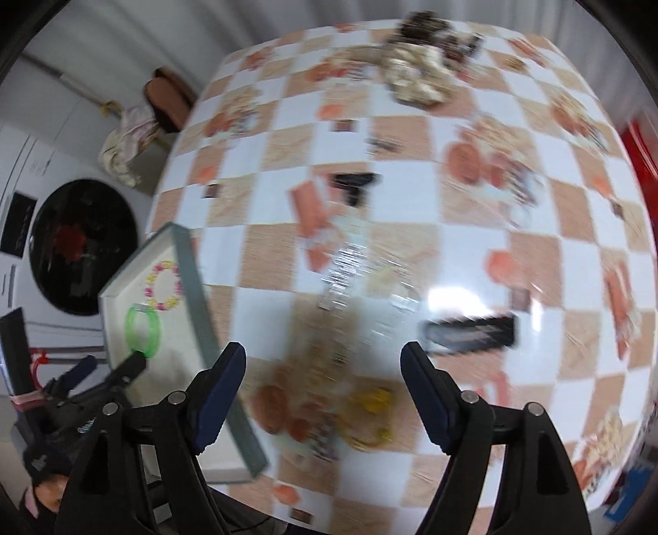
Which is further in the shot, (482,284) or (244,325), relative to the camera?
(244,325)

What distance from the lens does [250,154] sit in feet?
0.901

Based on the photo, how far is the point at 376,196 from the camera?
21.7 centimetres

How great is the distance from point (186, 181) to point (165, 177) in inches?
2.54

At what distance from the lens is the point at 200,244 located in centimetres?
27.2

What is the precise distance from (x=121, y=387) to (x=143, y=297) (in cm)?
19.0

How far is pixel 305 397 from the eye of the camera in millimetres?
207

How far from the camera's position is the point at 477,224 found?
0.185 meters

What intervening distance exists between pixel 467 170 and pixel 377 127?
104mm

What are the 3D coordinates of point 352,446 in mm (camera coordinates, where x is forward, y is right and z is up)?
(186, 26, -144)

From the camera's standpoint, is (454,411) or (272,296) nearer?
(454,411)

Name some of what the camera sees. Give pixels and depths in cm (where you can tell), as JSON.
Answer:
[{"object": "bead bracelet", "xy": [163, 288]}, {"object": "clear sparkly chain", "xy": [344, 268]}, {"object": "bangle", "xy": [142, 325]}, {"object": "black hair clip", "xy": [471, 331], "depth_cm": 17.2}]

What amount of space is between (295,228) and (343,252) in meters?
0.054

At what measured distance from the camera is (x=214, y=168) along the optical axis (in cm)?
28.9

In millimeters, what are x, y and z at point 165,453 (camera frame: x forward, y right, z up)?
(45, -41, -45)

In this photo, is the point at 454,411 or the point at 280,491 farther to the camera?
the point at 280,491

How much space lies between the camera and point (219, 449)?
220mm

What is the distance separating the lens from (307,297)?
0.727ft
